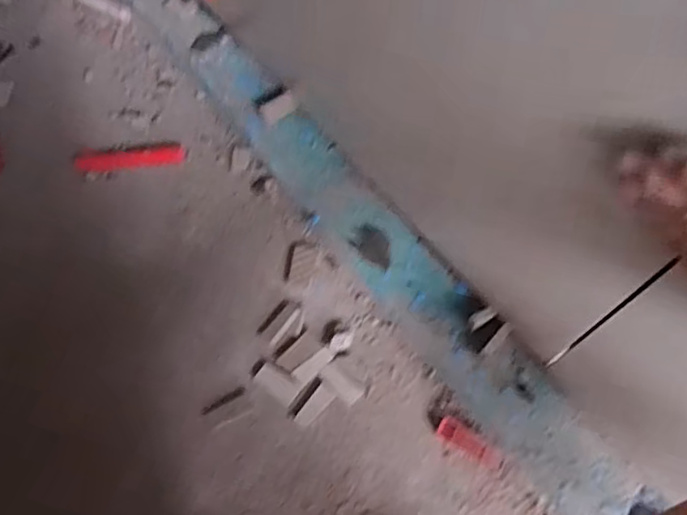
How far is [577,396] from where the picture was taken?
1.883ft

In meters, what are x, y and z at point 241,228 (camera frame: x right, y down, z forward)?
(-0.127, -0.035, 0.716)

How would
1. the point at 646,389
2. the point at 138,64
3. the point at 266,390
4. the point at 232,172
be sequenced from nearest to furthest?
the point at 646,389
the point at 266,390
the point at 232,172
the point at 138,64

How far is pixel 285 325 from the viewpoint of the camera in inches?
26.03

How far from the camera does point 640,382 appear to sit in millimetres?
553

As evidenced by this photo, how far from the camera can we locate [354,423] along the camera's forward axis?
620mm

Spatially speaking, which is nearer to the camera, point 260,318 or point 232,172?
point 260,318

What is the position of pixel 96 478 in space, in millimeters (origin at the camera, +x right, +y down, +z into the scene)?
(-278, 248, 653)

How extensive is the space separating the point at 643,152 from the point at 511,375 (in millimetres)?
348

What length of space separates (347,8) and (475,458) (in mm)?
552

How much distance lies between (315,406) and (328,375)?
3.7 centimetres

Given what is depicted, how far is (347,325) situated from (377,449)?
13.9 centimetres

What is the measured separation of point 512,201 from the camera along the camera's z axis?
65.6cm

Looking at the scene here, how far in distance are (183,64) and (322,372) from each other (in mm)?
473

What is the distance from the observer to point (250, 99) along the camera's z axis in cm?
74.6

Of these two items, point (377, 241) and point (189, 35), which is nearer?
point (377, 241)

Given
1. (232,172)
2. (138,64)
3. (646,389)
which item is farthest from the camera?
(138,64)

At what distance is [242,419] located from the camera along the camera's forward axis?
622 mm

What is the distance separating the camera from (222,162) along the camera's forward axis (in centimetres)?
74.9

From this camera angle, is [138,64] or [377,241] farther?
[138,64]

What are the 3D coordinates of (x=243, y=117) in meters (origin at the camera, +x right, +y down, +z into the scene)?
(-0.129, -0.180, 0.747)

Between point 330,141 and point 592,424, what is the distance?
43.2cm

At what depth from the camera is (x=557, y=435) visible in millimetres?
571
